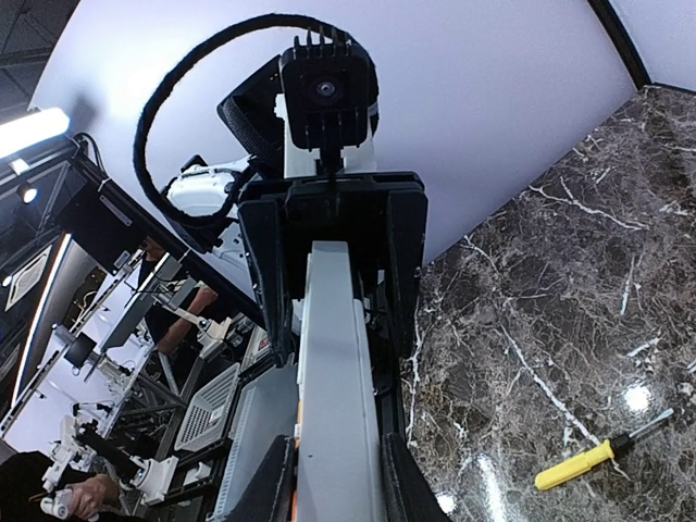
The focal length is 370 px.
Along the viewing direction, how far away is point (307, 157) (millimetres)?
202

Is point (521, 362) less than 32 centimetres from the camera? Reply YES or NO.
NO

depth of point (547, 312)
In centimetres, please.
42.8

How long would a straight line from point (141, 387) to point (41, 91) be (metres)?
3.242

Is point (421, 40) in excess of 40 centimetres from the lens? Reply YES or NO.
YES

